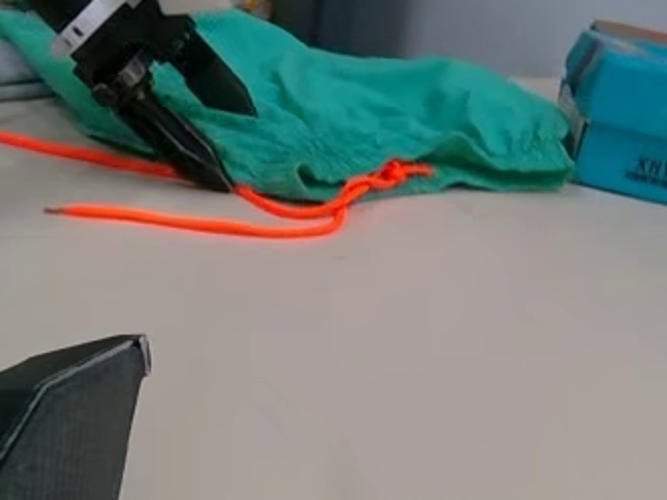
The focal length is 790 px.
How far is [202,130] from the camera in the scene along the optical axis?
0.45 meters

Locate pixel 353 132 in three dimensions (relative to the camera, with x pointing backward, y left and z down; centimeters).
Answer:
(-51.5, -1.4, -7.4)

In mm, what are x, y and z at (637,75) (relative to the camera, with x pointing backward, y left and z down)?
(-554, -214, -122)

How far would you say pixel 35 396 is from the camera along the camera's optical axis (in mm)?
72

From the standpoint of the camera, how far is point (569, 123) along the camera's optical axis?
0.61 metres

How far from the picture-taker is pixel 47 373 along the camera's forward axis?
3.05 inches

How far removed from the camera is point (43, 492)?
2.76 inches

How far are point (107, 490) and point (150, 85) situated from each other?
0.36 meters

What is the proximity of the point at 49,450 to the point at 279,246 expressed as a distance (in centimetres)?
31.9

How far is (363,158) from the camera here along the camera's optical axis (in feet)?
1.59

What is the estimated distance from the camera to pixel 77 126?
1.640ft

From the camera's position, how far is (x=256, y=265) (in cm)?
36.7

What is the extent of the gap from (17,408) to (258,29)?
615mm

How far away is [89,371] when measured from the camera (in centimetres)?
8.4

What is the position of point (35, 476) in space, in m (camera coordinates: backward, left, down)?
(-0.069, 0.026, 0.020)

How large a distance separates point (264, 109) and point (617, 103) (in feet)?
0.83

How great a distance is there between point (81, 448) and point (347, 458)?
17.3cm
